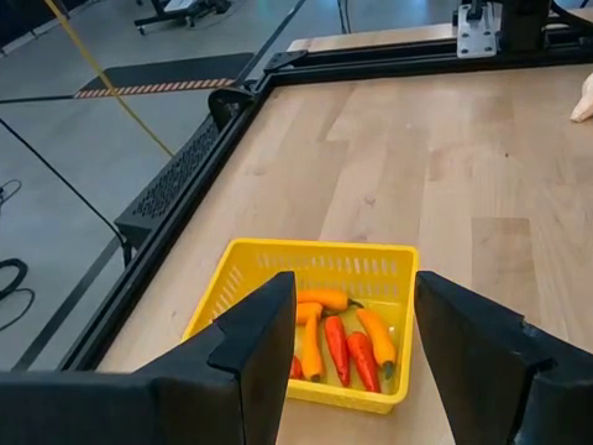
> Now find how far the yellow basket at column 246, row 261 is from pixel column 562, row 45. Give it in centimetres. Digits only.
49.3
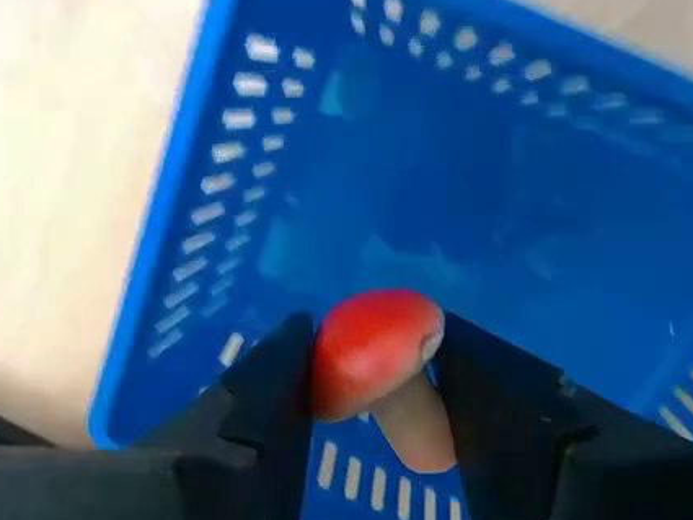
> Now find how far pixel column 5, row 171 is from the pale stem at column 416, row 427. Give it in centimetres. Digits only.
13.9
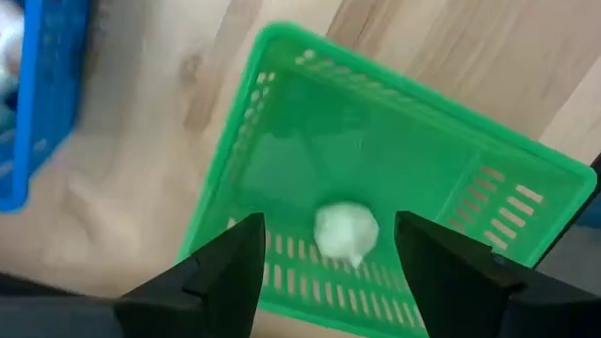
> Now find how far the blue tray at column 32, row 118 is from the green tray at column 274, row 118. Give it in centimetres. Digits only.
9.9
